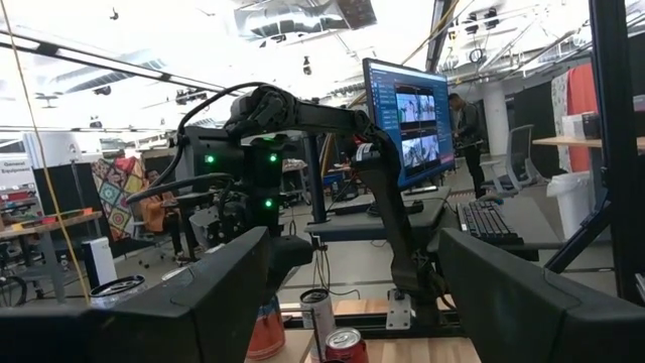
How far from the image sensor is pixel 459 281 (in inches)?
3.62

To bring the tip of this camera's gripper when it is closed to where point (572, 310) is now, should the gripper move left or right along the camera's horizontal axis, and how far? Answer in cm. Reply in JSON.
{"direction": "right", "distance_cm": 3.4}

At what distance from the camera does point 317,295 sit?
584 mm

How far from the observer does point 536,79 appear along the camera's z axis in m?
4.71

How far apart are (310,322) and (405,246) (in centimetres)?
23.1

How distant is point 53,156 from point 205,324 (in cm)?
602.1

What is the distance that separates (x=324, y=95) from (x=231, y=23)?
67.69 inches

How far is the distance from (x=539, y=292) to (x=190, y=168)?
1.152 feet

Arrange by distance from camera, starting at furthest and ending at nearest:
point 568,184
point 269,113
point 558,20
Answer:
1. point 558,20
2. point 568,184
3. point 269,113

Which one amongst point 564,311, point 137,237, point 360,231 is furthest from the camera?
point 137,237

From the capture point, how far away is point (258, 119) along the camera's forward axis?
0.39 meters

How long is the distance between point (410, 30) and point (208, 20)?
2654 millimetres

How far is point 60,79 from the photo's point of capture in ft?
14.75

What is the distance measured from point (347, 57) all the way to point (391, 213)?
4709 mm

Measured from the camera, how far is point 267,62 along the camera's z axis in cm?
510.2

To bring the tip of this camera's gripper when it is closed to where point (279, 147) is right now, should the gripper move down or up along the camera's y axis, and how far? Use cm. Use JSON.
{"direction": "up", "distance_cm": 6.7}

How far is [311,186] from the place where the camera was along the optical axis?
122.7 centimetres

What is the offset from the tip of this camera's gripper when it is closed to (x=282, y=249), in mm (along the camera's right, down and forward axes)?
(-59, 55, 264)

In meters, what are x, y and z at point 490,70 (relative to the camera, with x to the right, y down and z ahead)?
(2.453, -1.701, 4.821)

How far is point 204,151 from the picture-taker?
1.182ft

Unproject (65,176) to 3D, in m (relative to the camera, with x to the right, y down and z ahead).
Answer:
(-3.523, -0.102, 4.368)

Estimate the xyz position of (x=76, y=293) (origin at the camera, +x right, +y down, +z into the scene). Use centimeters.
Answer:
(-280.3, 123.0, 362.9)

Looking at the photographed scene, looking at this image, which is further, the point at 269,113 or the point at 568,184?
the point at 568,184

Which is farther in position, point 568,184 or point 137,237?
point 137,237

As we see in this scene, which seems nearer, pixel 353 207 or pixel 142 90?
pixel 353 207

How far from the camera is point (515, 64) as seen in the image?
4683 millimetres

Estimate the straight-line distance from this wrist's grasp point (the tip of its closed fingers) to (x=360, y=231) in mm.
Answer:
1005
